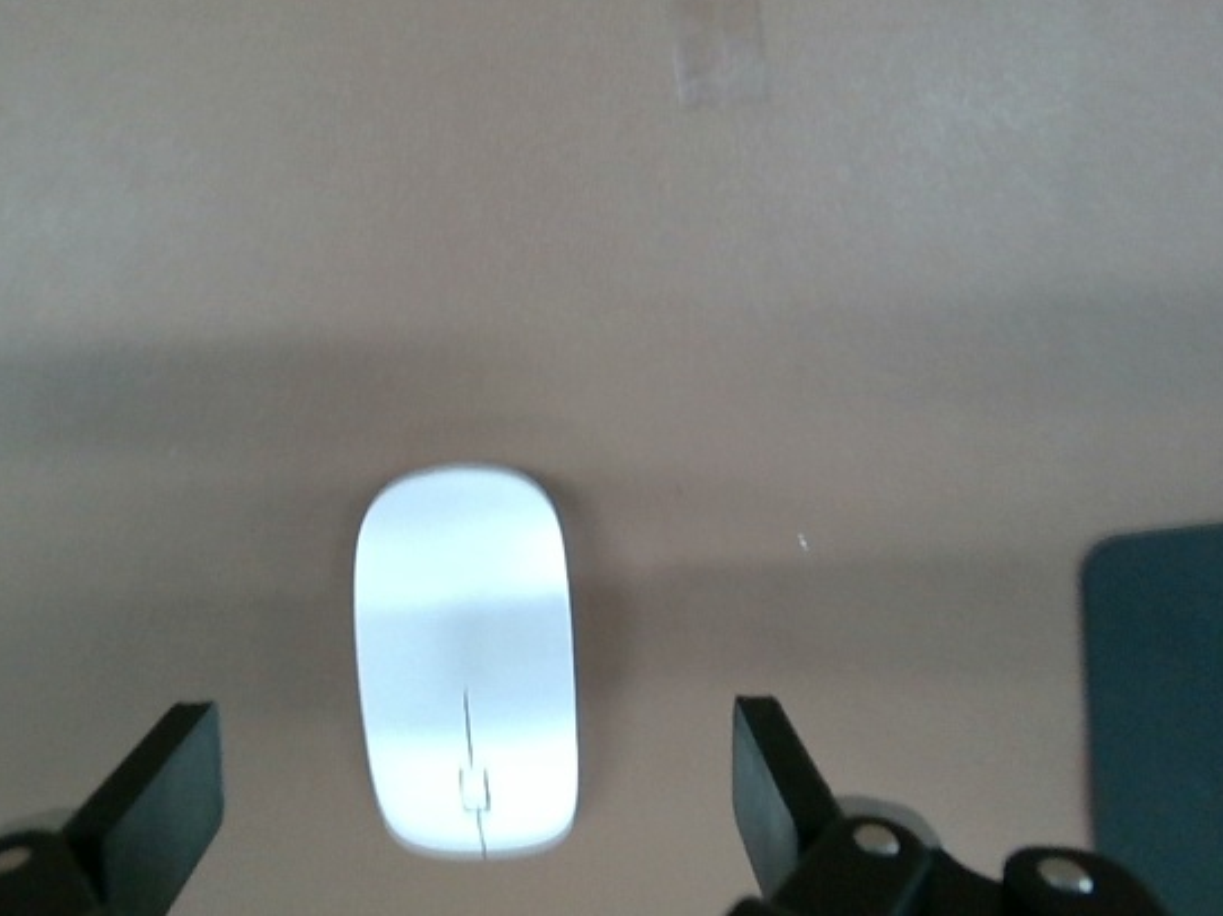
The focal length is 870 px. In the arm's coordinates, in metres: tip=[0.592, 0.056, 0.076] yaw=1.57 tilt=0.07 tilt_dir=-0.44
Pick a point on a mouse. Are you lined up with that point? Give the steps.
Mouse: at (469, 657)
Spot straight below the gripper: (505, 580)
Error right in the picture ≈ -0.010 m
Error up in the picture ≈ -0.021 m
Picture right, in the arm's axes = (cos(yaw), sin(yaw)) = (cos(1.57), sin(1.57)) = (0.001, 1.000)
Picture up, in the arm's axes = (-sin(yaw), cos(yaw)) = (-1.000, 0.001)
Move = error right * picture right + error up * picture up = -0.010 * (0.001, 1.000) + (-0.021) * (-1.000, 0.001) = (0.021, -0.010) m
Goal = tip + move = (0.592, 0.056) + (0.021, -0.010) = (0.613, 0.046) m
Distance to move = sqrt(0.021^2 + (-0.010)^2) = 0.023 m
Lined up (within 0.02 m)? 0.023 >= 0.02, so no
